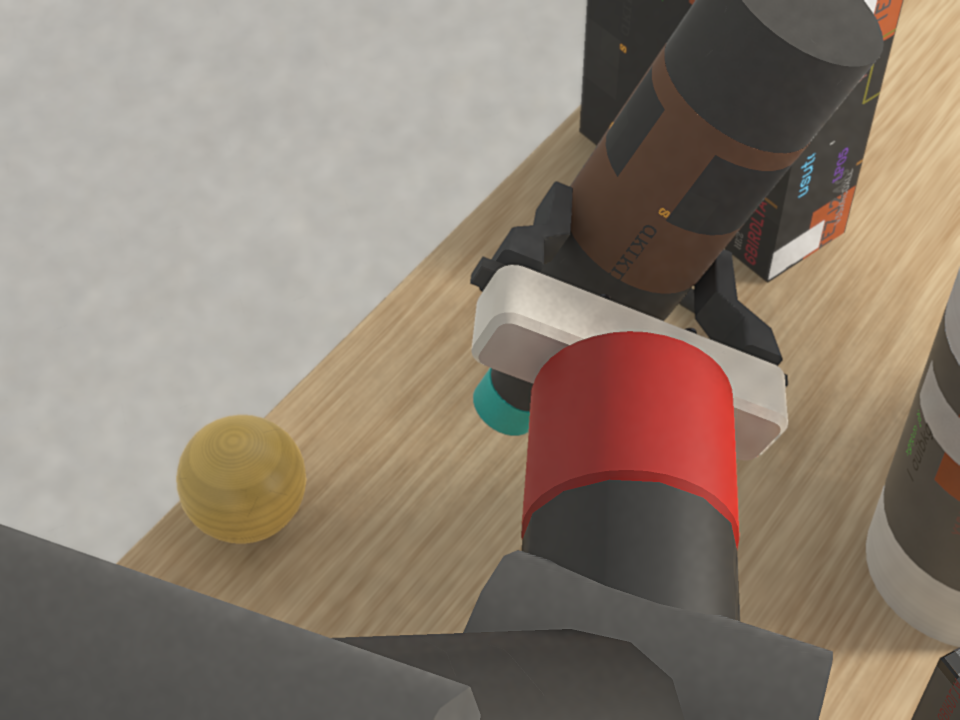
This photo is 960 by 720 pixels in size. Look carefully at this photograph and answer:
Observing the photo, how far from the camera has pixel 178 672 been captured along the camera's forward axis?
9.28 inches

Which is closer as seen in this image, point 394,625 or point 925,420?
point 925,420

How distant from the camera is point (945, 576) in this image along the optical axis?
62.2 centimetres

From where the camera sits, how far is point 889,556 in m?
0.650

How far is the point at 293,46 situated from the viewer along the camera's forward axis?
2094mm

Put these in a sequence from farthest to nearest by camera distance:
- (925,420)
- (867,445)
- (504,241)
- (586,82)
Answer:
(586,82), (867,445), (925,420), (504,241)

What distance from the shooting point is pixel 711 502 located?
1.516 feet

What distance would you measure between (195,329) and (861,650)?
123.4 cm

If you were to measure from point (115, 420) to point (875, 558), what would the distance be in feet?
3.850

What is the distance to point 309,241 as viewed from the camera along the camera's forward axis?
6.103 ft

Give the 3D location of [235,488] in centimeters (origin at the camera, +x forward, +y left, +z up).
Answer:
(64.7, 10.3, -5.4)

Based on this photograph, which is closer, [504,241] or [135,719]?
[135,719]

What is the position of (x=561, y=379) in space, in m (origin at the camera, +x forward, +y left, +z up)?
(0.495, -0.026, -0.006)

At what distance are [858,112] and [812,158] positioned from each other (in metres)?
0.031

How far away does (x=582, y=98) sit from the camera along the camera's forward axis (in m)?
0.838

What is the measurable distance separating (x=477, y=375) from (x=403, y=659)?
0.444m

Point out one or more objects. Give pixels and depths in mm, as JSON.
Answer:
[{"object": "bottle", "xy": [698, 155], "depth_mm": 513}]

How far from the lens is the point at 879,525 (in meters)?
0.658
